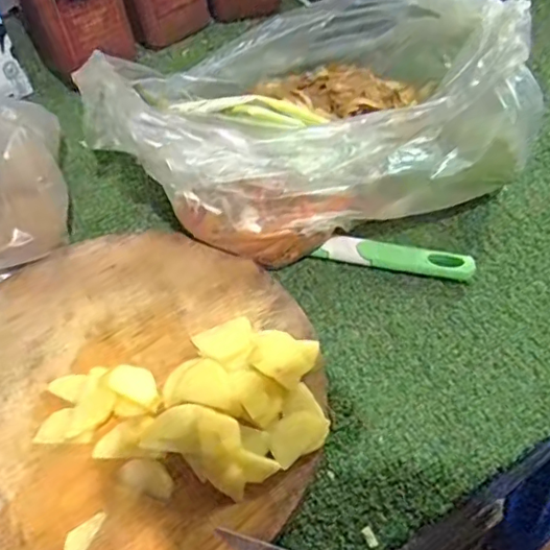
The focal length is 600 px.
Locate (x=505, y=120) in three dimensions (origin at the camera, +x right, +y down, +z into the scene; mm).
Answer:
(150, -100, 392)

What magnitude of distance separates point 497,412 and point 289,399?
12.1 centimetres

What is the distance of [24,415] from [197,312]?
0.376 ft

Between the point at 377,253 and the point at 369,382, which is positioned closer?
the point at 369,382

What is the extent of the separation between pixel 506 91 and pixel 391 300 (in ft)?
0.51

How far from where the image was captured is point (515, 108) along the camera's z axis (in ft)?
1.30

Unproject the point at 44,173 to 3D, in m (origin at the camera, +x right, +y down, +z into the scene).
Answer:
(-0.157, -0.069, 0.407)

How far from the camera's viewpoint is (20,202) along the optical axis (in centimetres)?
38.9

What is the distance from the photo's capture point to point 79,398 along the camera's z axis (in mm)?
335

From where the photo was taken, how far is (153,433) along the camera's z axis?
31.5cm

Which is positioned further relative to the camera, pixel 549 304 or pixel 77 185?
pixel 77 185

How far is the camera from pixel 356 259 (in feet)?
1.33

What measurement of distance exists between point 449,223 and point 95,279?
24.9cm

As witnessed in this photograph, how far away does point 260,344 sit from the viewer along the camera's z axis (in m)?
0.35

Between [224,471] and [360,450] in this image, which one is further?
[360,450]

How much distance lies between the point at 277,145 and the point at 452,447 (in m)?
0.21

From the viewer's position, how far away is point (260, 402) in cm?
32.1

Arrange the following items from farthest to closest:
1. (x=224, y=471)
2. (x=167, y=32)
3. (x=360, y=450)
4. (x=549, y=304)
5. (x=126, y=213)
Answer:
(x=167, y=32), (x=126, y=213), (x=549, y=304), (x=360, y=450), (x=224, y=471)

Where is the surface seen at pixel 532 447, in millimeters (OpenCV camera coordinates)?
(143, 96, 332)

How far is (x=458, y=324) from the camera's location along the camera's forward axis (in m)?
0.38

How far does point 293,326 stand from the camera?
360 millimetres

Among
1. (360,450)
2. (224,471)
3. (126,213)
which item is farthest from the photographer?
(126,213)

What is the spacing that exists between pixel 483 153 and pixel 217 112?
0.17 metres
